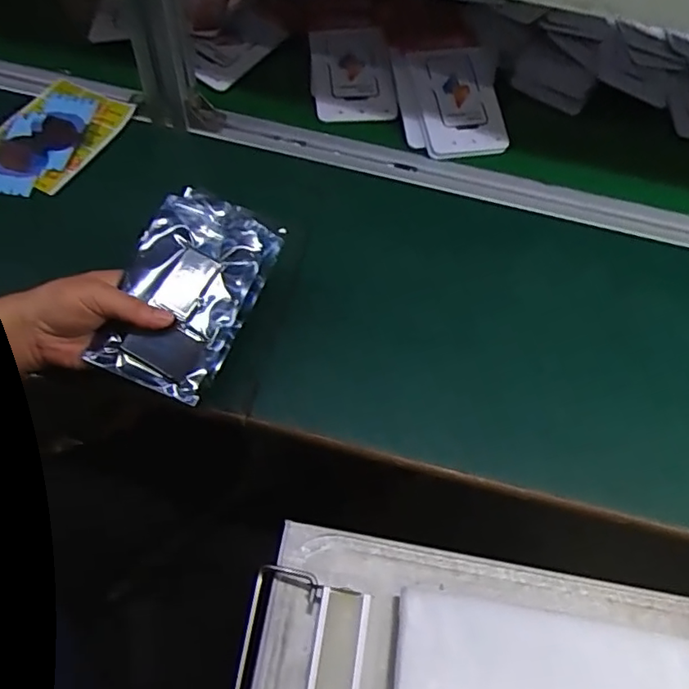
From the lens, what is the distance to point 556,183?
0.625m

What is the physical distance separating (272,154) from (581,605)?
494 mm

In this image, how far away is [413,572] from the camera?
44.0 cm

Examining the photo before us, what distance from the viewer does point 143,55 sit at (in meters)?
0.625

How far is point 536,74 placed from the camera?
26.85 inches

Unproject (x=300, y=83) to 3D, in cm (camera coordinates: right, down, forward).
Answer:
(-4.8, -28.4, 64.8)

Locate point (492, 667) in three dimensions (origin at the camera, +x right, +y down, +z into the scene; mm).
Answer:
(98, 214, 385)

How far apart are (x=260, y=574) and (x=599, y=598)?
257 millimetres

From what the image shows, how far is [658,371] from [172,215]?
1.750ft

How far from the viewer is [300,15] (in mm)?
694

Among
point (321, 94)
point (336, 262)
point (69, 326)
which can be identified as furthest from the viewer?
point (321, 94)

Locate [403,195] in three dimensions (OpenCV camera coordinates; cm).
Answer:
(6.0, -15.1, 60.0)

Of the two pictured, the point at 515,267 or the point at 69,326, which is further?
the point at 515,267

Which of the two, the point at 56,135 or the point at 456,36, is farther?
the point at 456,36

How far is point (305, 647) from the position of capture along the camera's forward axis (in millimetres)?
405

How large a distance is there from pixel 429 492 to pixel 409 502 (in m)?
0.025

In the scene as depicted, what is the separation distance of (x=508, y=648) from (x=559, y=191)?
44.0 centimetres

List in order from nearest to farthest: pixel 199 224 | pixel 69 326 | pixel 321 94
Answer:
pixel 69 326 < pixel 199 224 < pixel 321 94

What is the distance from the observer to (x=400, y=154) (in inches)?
24.30

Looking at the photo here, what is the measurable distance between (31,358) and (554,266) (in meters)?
0.490

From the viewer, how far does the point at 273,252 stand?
0.444 meters

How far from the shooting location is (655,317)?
24.94 inches

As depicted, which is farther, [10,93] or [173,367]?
[10,93]
